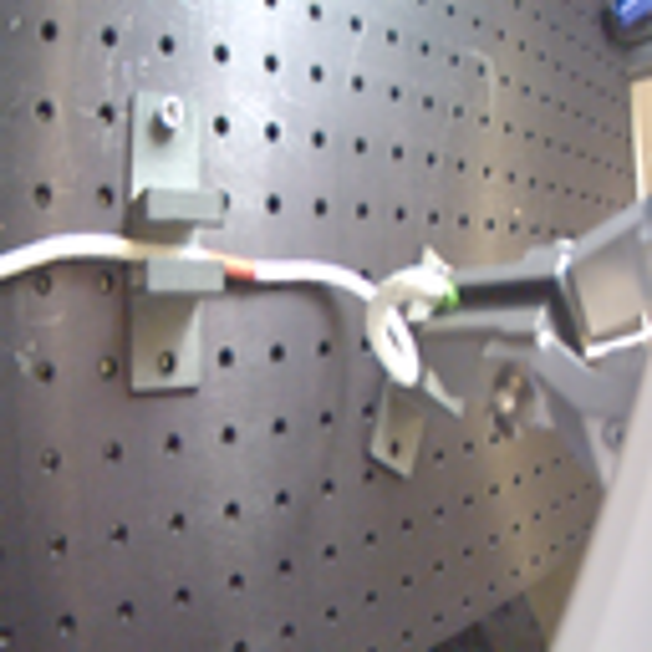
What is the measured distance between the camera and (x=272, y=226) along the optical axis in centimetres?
23.4

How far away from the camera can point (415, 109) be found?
28.4 cm

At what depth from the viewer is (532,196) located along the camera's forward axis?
1.138 feet

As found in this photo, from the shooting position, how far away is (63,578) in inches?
7.13

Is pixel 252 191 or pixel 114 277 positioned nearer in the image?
pixel 114 277

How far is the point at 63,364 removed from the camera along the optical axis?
7.21 inches

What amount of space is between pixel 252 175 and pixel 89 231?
73mm

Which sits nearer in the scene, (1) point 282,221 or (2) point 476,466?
(1) point 282,221

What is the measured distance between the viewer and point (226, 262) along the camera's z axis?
215mm

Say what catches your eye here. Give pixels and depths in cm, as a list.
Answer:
- grey clip (404, 430): 27.4 cm

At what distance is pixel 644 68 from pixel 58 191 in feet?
1.749

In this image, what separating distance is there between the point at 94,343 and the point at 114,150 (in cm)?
5.7

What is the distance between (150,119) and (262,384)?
9.6 cm

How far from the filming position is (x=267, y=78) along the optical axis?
0.760 feet

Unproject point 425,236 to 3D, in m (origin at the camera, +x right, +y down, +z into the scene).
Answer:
(0.051, -0.038, 0.287)

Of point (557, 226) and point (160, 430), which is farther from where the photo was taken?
point (557, 226)

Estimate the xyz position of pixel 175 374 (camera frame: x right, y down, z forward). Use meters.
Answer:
(-0.061, 0.013, 0.205)

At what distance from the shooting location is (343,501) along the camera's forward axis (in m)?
0.256
